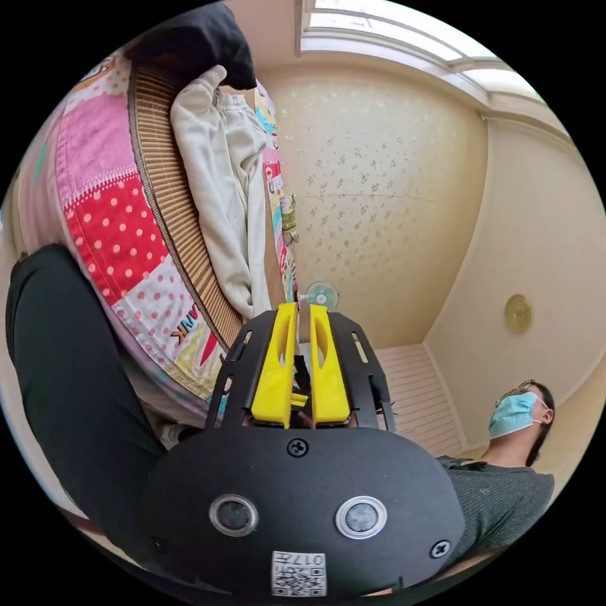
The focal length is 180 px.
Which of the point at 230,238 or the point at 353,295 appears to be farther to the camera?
the point at 353,295

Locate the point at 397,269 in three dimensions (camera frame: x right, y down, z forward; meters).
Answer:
(1.264, -0.534, 2.213)

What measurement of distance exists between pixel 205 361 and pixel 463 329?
3.31m

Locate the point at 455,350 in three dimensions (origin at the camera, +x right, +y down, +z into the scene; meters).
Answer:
(2.581, 0.711, 2.366)

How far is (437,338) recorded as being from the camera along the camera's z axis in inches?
112.54

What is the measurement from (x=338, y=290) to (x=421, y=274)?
128.2 centimetres

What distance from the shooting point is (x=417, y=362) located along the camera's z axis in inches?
119.64

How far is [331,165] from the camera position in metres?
1.40

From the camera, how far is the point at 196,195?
0.757 feet

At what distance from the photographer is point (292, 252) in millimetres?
2009

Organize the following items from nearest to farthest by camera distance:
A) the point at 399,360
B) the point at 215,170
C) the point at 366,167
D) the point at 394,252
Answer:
the point at 215,170
the point at 366,167
the point at 394,252
the point at 399,360

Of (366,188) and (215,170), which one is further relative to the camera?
(366,188)

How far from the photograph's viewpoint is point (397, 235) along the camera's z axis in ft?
6.21

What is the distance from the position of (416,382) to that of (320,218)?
3169mm

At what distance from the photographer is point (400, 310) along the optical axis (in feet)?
8.82

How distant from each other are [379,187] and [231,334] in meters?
2.01

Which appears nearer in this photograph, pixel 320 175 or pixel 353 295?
pixel 320 175

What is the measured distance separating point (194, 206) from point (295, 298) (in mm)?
1791

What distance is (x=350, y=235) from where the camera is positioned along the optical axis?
6.263 ft

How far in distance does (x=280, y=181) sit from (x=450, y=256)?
247.5cm

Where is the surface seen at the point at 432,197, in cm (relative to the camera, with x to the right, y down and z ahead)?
(150.6, -132.1, 153.7)

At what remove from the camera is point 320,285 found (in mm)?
2067

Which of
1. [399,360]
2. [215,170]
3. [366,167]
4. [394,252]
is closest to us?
[215,170]
